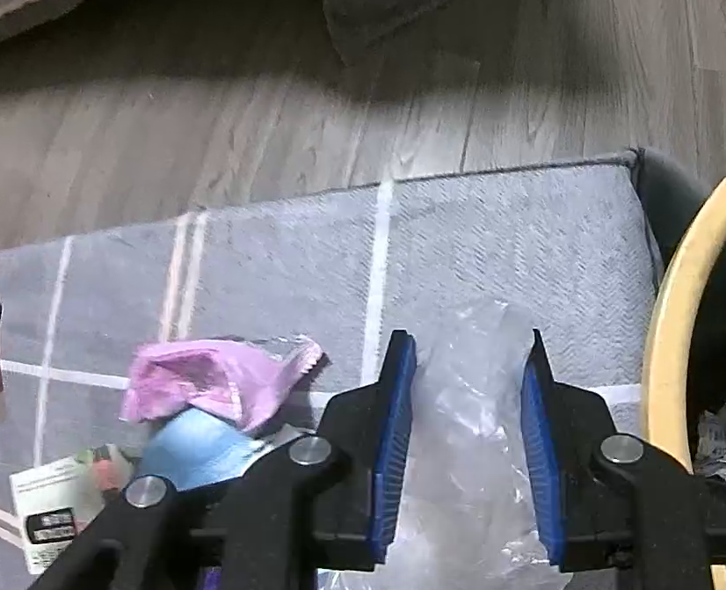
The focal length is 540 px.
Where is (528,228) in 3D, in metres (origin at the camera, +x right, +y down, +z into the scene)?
(0.078, -0.031, 0.246)

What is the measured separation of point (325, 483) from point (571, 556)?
38mm

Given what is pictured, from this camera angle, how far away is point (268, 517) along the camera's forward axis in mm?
72

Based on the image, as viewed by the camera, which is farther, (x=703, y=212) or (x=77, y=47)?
(x=77, y=47)

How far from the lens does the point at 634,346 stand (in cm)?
21.1

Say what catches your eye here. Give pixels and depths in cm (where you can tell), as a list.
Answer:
- crumpled clear plastic bottle (473, 462)
- white printed paper packet (51, 510): 28.9 cm
- round waste bin (675, 312): 18.1 cm
- crumpled pink wrapper (209, 378): 26.2 cm

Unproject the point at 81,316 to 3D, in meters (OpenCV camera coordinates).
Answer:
(-0.198, 0.021, 0.342)

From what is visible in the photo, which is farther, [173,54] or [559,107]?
[173,54]

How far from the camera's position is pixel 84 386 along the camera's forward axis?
0.327 m

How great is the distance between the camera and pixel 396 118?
0.577 metres

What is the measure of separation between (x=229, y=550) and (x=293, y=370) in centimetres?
19.4

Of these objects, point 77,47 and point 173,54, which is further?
point 77,47

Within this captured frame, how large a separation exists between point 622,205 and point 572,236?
30mm

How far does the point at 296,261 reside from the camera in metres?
0.289

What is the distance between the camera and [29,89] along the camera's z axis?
922 mm

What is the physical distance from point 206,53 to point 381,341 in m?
0.647

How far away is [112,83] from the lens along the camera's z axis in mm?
800

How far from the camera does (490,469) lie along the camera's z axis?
0.365ft
